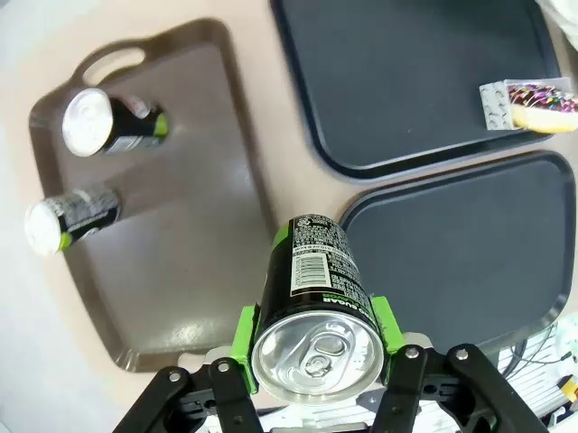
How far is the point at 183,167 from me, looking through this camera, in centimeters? Seen from the camera, the point at 183,167 lies at a depth of 34.2 cm.
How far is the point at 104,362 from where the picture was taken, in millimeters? In camera coordinates, the point at 104,362 has a depth of 429 mm.
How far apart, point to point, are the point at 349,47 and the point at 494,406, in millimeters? In the real scene, the point at 349,47 and the point at 494,406 are separated by 332 mm, point to point.
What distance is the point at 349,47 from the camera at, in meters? From where the picture was taken, the point at 349,47 is about 0.305 m away.
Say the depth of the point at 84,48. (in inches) In this image, the depth of the point at 84,48 is roughly 12.3 in.
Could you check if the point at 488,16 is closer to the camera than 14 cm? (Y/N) N
